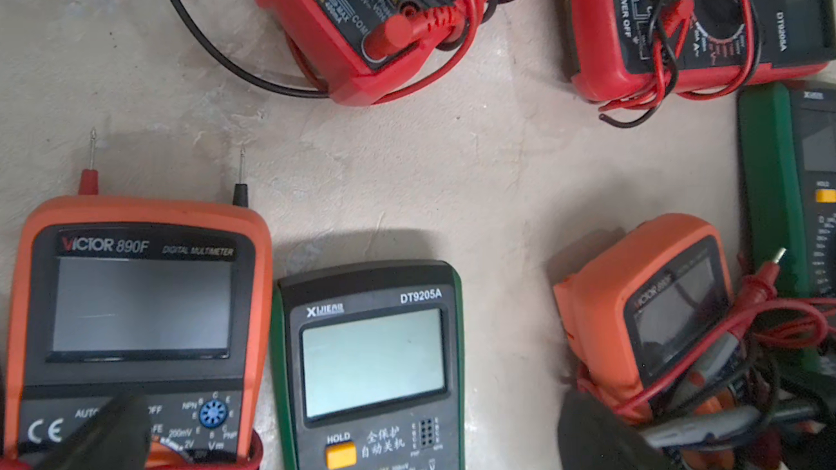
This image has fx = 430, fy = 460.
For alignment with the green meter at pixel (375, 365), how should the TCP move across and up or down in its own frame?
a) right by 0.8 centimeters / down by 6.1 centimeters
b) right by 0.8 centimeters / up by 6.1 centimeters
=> a
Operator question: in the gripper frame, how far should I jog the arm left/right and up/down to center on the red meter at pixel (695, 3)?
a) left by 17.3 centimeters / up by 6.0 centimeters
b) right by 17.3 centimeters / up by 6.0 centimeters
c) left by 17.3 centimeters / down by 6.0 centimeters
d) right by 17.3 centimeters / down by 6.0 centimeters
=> b
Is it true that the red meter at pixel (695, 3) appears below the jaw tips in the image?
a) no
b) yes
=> a
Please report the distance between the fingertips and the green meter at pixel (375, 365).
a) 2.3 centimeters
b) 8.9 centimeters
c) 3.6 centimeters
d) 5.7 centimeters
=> b
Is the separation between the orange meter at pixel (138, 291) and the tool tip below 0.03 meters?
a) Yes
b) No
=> b
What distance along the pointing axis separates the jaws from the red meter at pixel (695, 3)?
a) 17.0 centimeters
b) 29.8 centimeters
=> a
